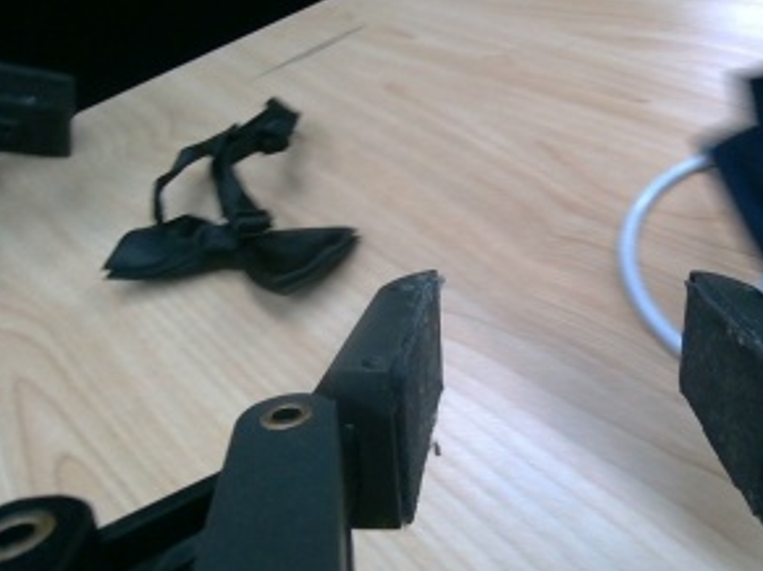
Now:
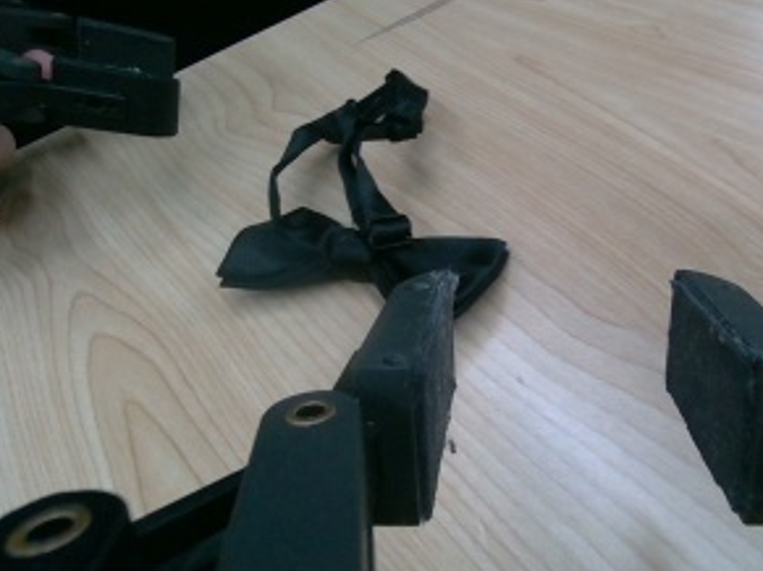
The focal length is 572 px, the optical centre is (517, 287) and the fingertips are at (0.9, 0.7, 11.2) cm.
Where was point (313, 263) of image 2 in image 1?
[188, 254]
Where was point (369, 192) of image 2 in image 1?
[236, 193]
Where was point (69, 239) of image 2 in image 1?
out of view
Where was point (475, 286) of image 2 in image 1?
[319, 263]
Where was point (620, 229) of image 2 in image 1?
[452, 214]
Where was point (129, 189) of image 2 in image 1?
[31, 211]
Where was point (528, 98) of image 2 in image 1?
[392, 117]
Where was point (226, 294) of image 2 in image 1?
[114, 287]
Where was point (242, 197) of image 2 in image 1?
[135, 210]
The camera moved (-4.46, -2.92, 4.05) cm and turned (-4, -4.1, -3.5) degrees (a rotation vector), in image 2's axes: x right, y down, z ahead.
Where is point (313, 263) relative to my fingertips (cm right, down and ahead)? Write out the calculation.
In image 1: (188, 254)
Lens distortion: small
With the camera's turn undone = (188, 254) rotated by (4, 4.1, 3.5) degrees = (242, 197)
Disparity in x = 242 - 313 = -71 px
Pixels from centre = 242 - 517 = -275 px
Depth = (focal length * move right - pixels from centre * move ahead) / disparity = (572 * (-4.46) - (-275) * 4.05) / (-71) = (-2551.12 - (-1113.75)) / (-71) = -1437.37 / (-71) = 20.2 cm
Right of the camera = (x - centre x) * depth / focal length = (313 - 517) * 20.2 / 572 = -7.2 cm
Down from the camera = (y - centre y) * depth / focal length = (263 - 287) * 20.2 / 572 = -0.8 cm
Offset = (right, down, depth) - fingertips = (-7.2, -0.8, 20.2) - (0.9, 0.7, 11.2) = (-8.1, -1.5, 9.0) cm
Would closing now pinch that exact spot? no
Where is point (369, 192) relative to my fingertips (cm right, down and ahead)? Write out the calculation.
In image 1: (236, 193)
Lens distortion: small
With the camera's turn undone = (236, 193) rotated by (4, 4.1, 3.5) degrees = (289, 140)
Disparity in x = 289 - 369 = -80 px
Pixels from centre = 289 - 517 = -228 px
Depth = (focal length * move right - pixels from centre * move ahead) / disparity = (572 * (-4.46) - (-228) * 4.05) / (-80) = (-2551.12 - (-923.4)) / (-80) = -1627.72 / (-80) = 20.3 cm
Right of the camera = (x - centre x) * depth / focal length = (369 - 517) * 20.3 / 572 = -5.3 cm
Down from the camera = (y - centre y) * depth / focal length = (192 - 287) * 20.3 / 572 = -3.4 cm
Offset = (right, down, depth) - fingertips = (-5.3, -3.4, 20.3) - (0.9, 0.7, 11.2) = (-6.2, -4.1, 9.1) cm
Would closing now pinch that exact spot? no
